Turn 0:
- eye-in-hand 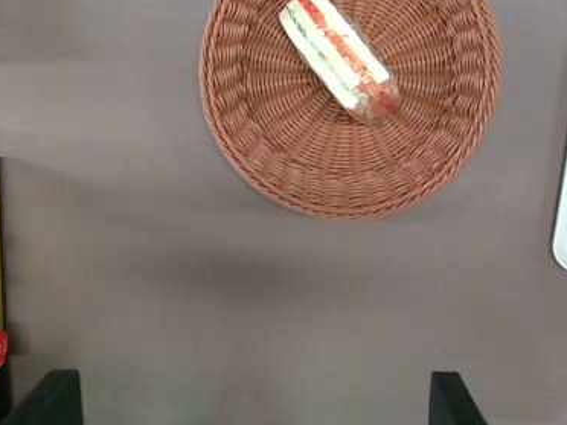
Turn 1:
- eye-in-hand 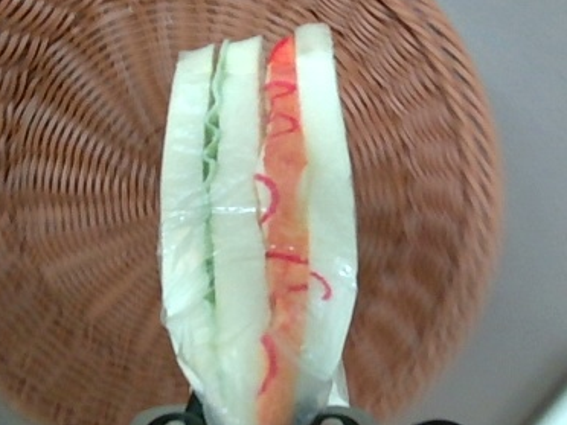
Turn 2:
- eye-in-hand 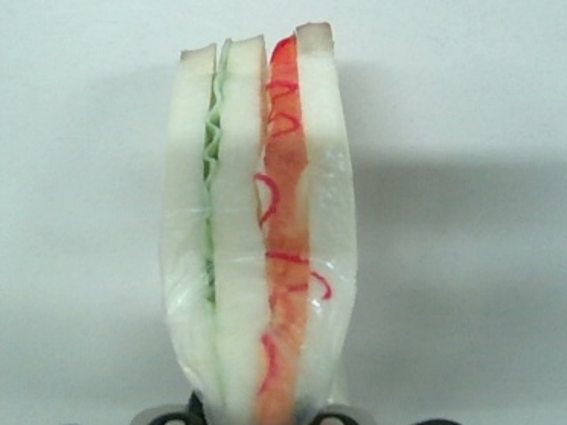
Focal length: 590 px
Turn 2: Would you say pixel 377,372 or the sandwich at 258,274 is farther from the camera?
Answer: Pixel 377,372
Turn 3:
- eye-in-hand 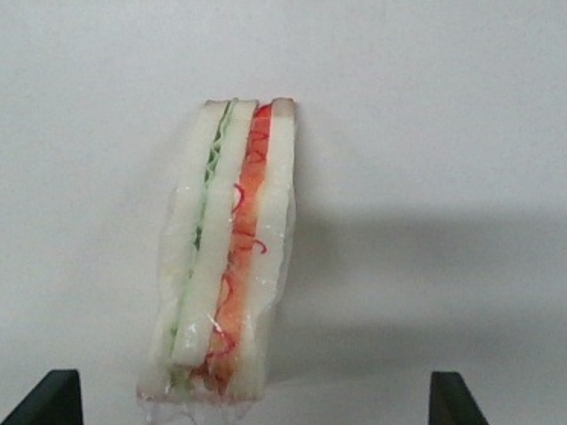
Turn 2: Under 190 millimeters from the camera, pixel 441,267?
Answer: No
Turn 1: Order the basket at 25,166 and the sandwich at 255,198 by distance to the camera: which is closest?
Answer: The sandwich
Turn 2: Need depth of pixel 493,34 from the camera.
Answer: 228 millimeters
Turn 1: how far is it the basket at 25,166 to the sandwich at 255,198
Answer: 231 millimeters
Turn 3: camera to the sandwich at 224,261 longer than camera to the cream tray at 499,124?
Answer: No
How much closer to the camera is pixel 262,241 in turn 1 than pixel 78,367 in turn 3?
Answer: 188 millimeters
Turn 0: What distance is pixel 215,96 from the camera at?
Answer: 590 millimeters
